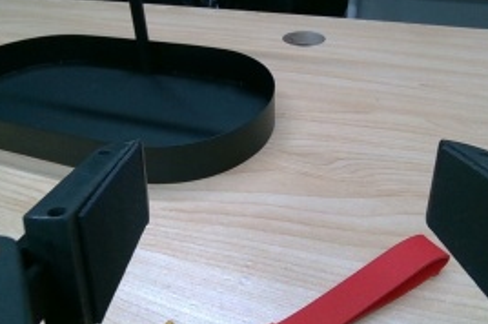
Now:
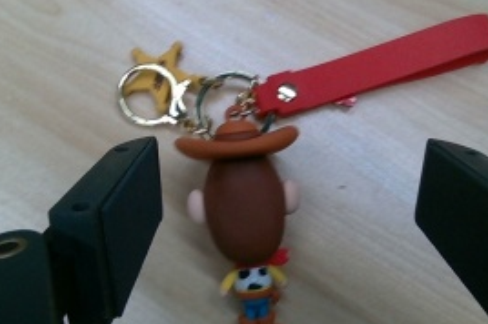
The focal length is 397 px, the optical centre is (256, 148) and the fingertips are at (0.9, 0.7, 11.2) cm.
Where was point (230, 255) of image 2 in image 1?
out of view
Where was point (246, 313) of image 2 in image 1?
out of view
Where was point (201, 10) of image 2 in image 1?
[187, 288]
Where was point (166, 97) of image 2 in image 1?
out of view
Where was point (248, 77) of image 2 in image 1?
out of view
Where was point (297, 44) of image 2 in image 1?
[275, 298]
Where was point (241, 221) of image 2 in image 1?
out of view
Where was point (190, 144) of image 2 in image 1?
out of view
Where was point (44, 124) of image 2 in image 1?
out of view
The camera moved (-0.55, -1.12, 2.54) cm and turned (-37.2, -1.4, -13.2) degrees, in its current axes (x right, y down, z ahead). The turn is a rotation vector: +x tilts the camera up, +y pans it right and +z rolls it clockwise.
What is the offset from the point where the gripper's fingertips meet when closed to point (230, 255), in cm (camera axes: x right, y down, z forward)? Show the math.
In image 1: out of view, so can't triangulate
Estimated depth ≈ 12.4 cm
Right of the camera = (x − centre x) × depth / focal length = (230 − 256) × 12.4 / 397 = -0.8 cm
Down from the camera = (y − centre y) × depth / focal length = (255 − 148) × 12.4 / 397 = 3.3 cm
From the fingertips = (right, down, depth) − fingertips = (-0.8, 3.3, 12.4) − (0.9, 0.7, 11.2) = (-1.7, 2.6, 1.2) cm
Between the fingers? no
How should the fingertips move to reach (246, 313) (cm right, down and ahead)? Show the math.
In image 1: out of view, so can't triangulate
Estimated depth ≈ 12.7 cm
Right of the camera = (x − centre x) × depth / focal length = (246 − 256) × 12.7 / 397 = -0.3 cm
Down from the camera = (y − centre y) × depth / focal length = (313 − 148) × 12.7 / 397 = 5.3 cm
From the fingertips = (right, down, depth) − fingertips = (-0.3, 5.3, 12.7) − (0.9, 0.7, 11.2) = (-1.2, 4.6, 1.5) cm
Between the fingers? no
